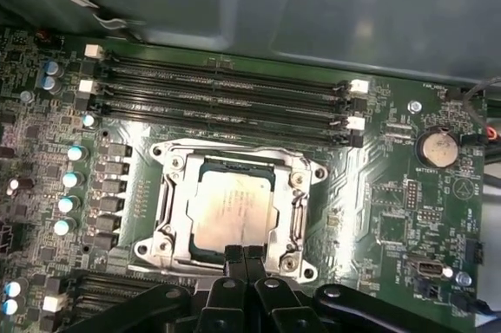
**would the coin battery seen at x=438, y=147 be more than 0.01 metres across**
yes

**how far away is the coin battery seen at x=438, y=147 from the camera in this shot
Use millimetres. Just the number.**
195

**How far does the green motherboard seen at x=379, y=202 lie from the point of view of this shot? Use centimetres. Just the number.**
19.7

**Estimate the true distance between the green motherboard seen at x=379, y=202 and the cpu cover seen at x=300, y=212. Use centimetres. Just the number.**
4.7

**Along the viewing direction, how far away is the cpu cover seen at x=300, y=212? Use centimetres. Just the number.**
19.1

